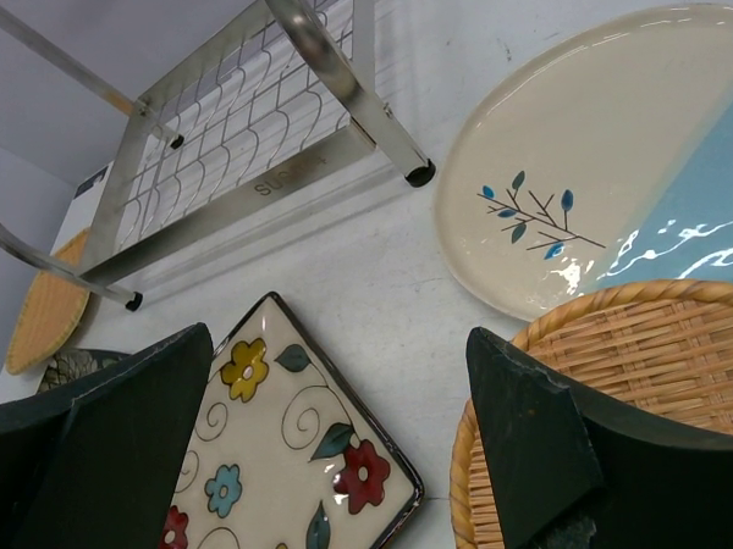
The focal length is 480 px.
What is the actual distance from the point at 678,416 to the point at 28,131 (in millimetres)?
994

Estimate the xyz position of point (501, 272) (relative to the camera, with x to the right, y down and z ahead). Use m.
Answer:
(0.079, -0.001, 0.280)

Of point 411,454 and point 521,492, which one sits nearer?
point 521,492

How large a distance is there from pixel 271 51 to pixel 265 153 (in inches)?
7.05

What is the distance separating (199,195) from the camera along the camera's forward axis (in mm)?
571

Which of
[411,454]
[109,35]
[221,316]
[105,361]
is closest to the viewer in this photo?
[411,454]

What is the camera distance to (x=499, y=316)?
277mm

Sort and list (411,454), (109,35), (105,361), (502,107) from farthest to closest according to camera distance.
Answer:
(109,35)
(105,361)
(502,107)
(411,454)

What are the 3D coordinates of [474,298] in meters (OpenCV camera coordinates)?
(0.066, 0.015, 0.292)

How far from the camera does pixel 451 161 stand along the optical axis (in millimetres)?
339

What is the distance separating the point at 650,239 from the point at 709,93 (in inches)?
3.44

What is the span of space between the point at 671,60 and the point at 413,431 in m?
0.258

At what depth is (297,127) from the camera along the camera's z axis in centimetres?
50.3

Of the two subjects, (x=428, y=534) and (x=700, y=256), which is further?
(x=428, y=534)

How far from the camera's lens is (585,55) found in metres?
0.312

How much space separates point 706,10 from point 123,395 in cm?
34.5

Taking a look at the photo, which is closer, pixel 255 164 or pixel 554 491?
pixel 554 491

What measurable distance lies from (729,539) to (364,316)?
29.1 cm

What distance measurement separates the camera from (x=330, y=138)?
1.074ft

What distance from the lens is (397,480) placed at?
0.827 ft

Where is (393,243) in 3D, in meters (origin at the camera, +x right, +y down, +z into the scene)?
(0.020, -0.023, 0.351)

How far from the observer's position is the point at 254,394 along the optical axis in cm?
35.3

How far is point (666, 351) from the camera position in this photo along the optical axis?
20.3 centimetres
